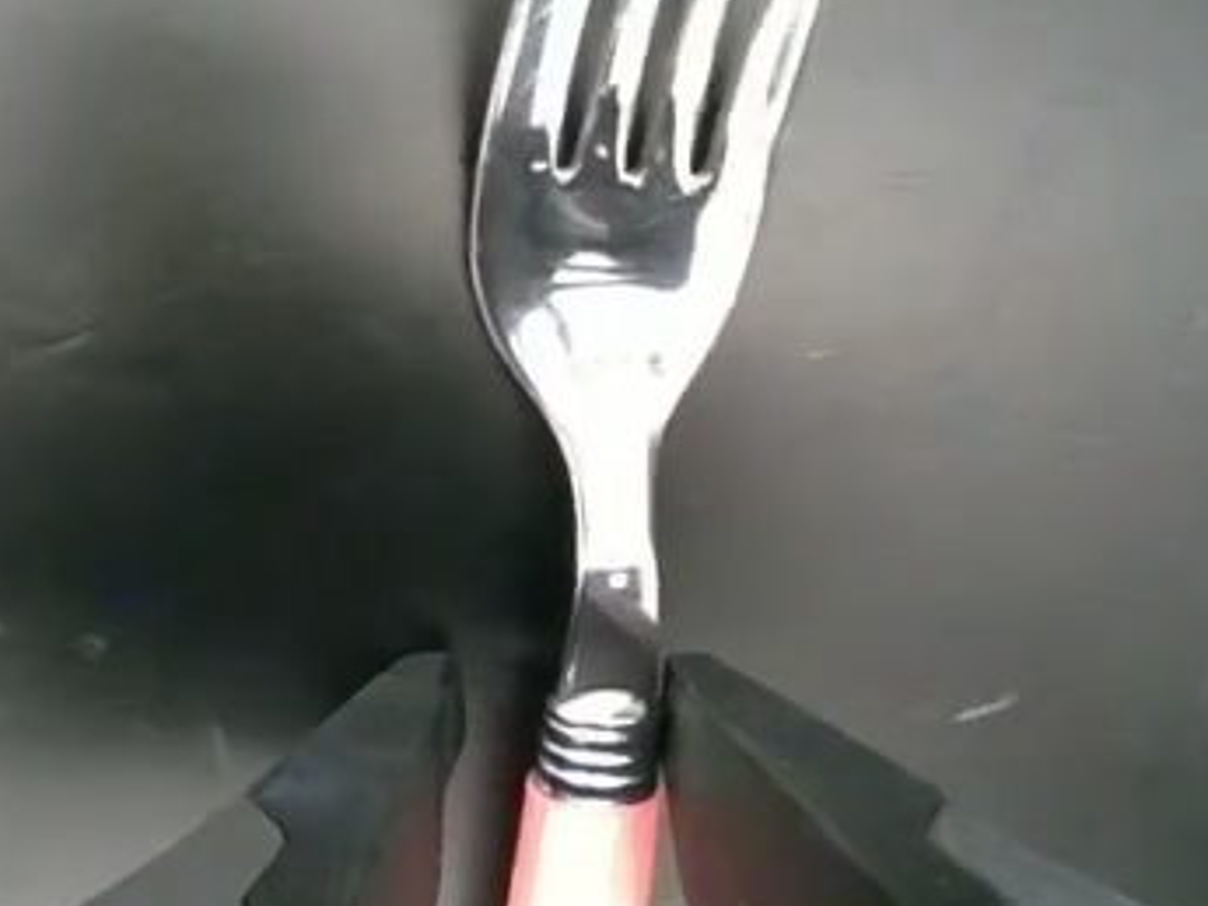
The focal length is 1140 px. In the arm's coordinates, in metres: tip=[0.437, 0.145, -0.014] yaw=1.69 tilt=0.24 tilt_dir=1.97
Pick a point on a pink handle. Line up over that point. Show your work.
Pink handle: pixel (582, 879)
Where the gripper would land: (545, 698)
Gap right in the image ≈ -0.002 m
Gap up in the image ≈ -0.008 m
Image right, in the arm's axes = (cos(yaw), sin(yaw)) = (cos(1.69), sin(1.69)) = (-0.119, 0.993)
Image up, in the arm's axes = (-sin(yaw), cos(yaw)) = (-0.993, -0.119)
Move = gap right * image right + gap up * image up = -0.002 * (-0.119, 0.993) + (-0.008) * (-0.993, -0.119) = (0.008, -0.001) m
New position = tip + move = (0.437, 0.145) + (0.008, -0.001) = (0.445, 0.144) m
Distance to move = sqrt(0.008^2 + (-0.001)^2) = 0.008 m
Lined up to begin with (within 0.02 m)? 0.008 < 0.02, so yes
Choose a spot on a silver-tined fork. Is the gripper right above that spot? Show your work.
Silver-tined fork: pixel (614, 211)
Where the gripper would land: (545, 698)
Gap right in the image ≈ -0.001 m
Gap up in the image ≈ 0.045 m
Image right, in the arm's axes = (cos(yaw), sin(yaw)) = (cos(1.69), sin(1.69)) = (-0.119, 0.993)
Image up, in the arm's axes = (-sin(yaw), cos(yaw)) = (-0.993, -0.119)
Move = gap right * image right + gap up * image up = -0.001 * (-0.119, 0.993) + 0.045 * (-0.993, -0.119) = (-0.045, -0.006) m
New position = tip + move = (0.437, 0.145) + (-0.045, -0.006) = (0.392, 0.139) m
Distance to move = sqrt((-0.045)^2 + (-0.006)^2) = 0.045 m
Lined up (within 0.02 m)? 0.045 >= 0.02, so no
